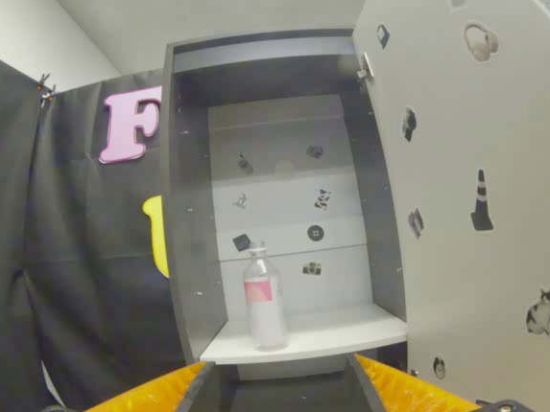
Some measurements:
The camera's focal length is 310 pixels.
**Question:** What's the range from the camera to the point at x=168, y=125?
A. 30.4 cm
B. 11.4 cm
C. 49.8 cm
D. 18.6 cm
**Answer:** C

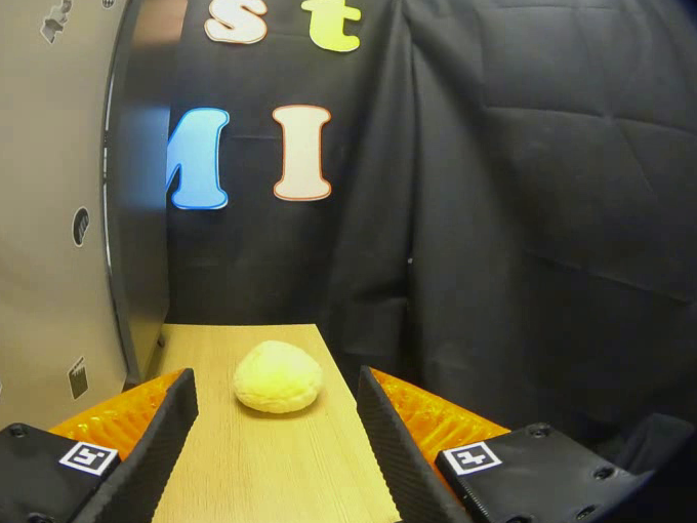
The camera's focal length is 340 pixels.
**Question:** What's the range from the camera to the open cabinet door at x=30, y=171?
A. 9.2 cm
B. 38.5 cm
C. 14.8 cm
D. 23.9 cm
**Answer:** C

